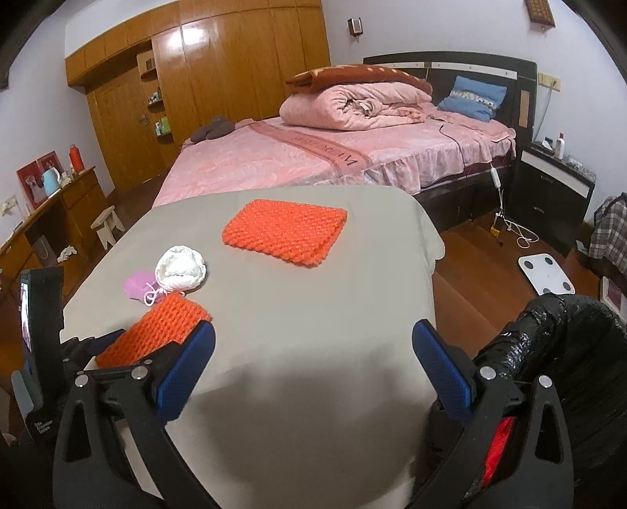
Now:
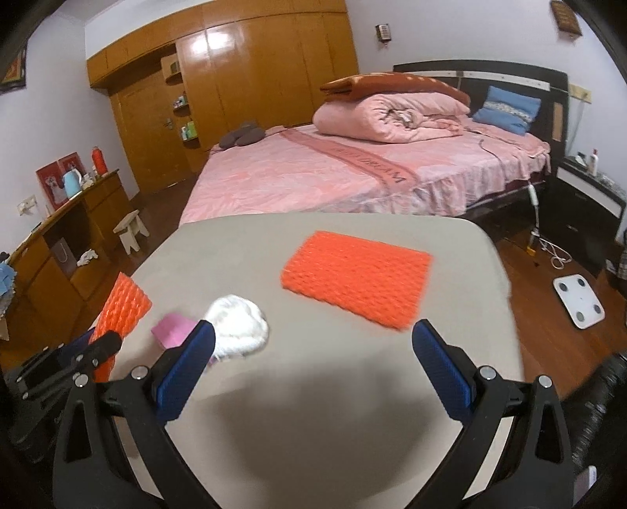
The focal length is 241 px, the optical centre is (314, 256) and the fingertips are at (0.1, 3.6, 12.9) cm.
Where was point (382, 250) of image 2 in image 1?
[304, 209]
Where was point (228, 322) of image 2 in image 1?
[175, 264]
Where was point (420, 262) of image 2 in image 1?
[333, 216]
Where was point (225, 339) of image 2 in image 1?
[172, 277]
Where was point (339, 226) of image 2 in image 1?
[275, 195]
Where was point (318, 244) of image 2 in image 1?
[254, 208]
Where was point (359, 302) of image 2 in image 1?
[277, 247]
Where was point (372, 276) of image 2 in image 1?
[292, 229]
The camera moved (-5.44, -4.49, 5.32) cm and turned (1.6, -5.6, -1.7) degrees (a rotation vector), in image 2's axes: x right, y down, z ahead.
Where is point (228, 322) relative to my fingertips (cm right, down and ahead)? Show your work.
In image 1: (175, 264)
Lens distortion: too large to triangulate
Depth by eye ≈ 18.9 cm
Right of the camera ≈ -7.3 cm
Down from the camera ≈ 5.6 cm
From the fingertips = (right, down, depth) - fingertips = (-7.3, 5.6, 18.9) - (0.1, 3.6, 12.9) = (-7.4, 2.0, 6.0) cm
Is that point where the fingertips would close? no
